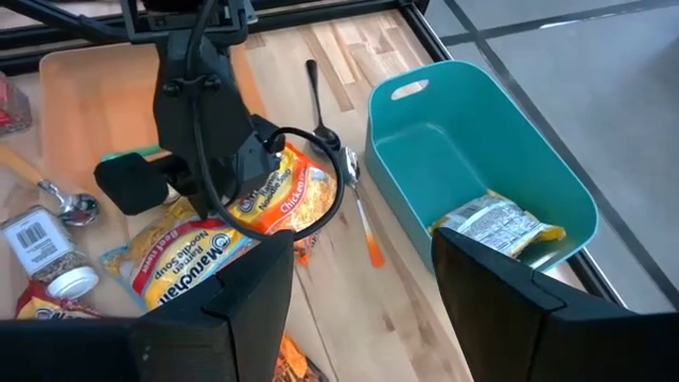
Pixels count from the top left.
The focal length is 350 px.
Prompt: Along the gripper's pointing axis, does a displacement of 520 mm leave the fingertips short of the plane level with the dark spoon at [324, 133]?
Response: no

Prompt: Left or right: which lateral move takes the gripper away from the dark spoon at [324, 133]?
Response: right

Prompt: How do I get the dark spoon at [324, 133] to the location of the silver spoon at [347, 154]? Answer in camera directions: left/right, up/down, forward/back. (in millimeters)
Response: 33 mm to the right / 34 mm down / 26 mm back

